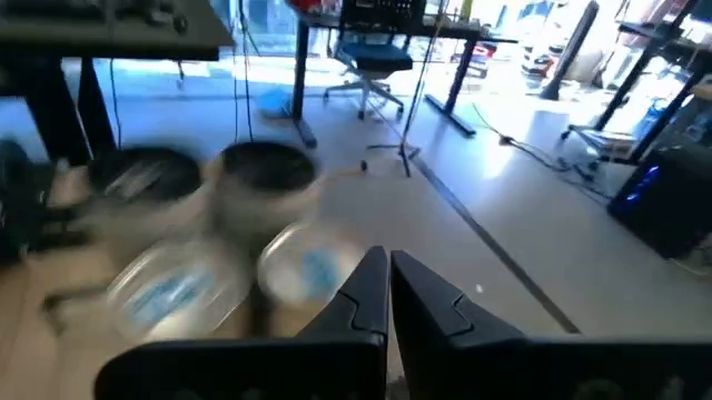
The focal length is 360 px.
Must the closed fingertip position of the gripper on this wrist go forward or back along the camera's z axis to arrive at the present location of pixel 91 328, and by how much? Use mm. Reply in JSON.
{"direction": "forward", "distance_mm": 294}

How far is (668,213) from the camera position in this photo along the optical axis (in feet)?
6.966

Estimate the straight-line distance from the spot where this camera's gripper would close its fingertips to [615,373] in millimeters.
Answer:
75

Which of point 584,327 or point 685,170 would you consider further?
point 685,170

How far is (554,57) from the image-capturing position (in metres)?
4.015

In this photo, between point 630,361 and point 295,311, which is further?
point 295,311

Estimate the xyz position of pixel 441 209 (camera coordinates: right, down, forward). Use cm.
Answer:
(45.5, 5.8, 210.9)

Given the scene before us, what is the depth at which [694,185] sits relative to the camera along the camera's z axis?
6.575 ft

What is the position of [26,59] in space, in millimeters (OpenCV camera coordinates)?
(-638, -265, 676)

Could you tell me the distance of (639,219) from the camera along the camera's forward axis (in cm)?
226.1

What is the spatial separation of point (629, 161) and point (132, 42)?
331.7cm

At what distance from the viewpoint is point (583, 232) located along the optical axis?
2.177m

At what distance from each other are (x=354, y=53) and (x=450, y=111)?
3.333 ft

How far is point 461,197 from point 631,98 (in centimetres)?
239.1

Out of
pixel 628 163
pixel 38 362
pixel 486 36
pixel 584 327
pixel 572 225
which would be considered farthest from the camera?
pixel 628 163

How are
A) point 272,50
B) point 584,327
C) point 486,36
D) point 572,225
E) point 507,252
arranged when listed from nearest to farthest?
1. point 584,327
2. point 507,252
3. point 572,225
4. point 486,36
5. point 272,50

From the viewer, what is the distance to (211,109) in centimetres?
247.4

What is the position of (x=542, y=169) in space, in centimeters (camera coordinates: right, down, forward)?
(136.5, -23.0, 273.8)

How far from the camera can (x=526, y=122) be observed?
3.409m

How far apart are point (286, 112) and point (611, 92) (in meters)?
3.413

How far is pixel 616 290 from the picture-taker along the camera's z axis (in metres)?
1.833

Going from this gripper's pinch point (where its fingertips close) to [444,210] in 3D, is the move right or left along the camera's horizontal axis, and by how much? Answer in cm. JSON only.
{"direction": "right", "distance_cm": 46.3}

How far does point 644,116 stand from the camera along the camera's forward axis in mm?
3215

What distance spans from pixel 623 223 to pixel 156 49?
2712mm

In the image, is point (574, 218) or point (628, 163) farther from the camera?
point (628, 163)

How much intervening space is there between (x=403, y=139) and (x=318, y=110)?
72.7cm

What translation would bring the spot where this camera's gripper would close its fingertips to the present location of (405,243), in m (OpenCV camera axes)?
(0.203, 0.205, 1.712)
